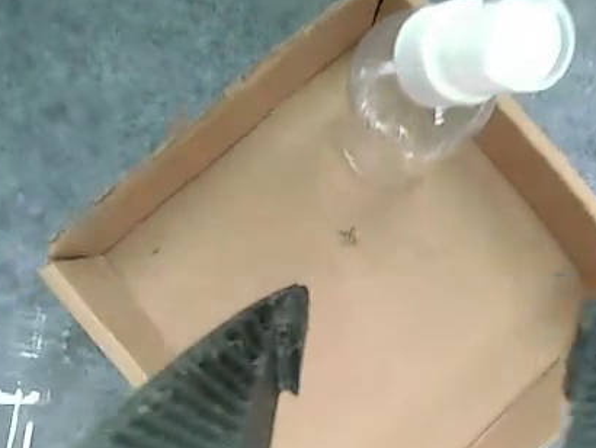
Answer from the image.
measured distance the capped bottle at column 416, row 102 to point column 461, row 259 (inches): 4
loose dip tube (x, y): no loose dip tube in this image
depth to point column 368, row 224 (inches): 10
